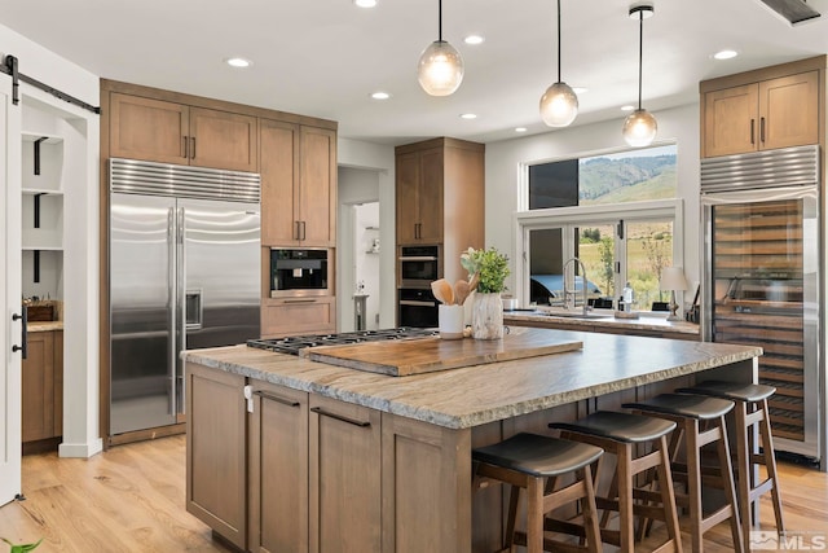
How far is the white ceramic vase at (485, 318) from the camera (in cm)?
308.4
